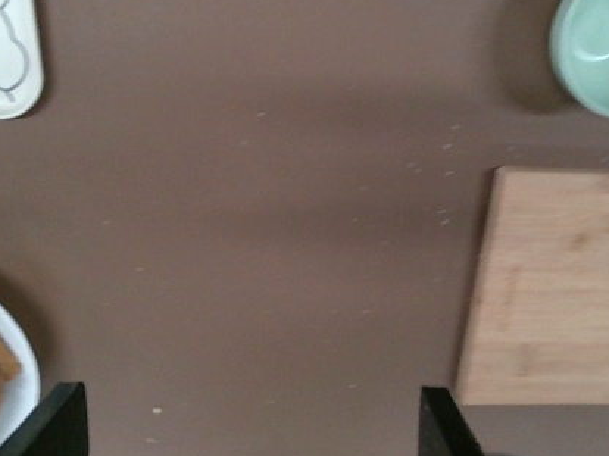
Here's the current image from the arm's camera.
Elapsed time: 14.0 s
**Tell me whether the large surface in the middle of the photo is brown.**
Yes, it is brown.

**What lateral correction lines the TCP up with the spot at (6, 339), in inches?**
9.0 inches to the left

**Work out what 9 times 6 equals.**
9 times 6 equals 54.

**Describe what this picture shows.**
A brown surface seen from above, with a light wooden board, a pale green dish, a white object with a line drawing and a white round dish around its edges, and two dark gripper fingers at the bottom.

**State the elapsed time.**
14.0 s

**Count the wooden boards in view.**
There is one wooden board.

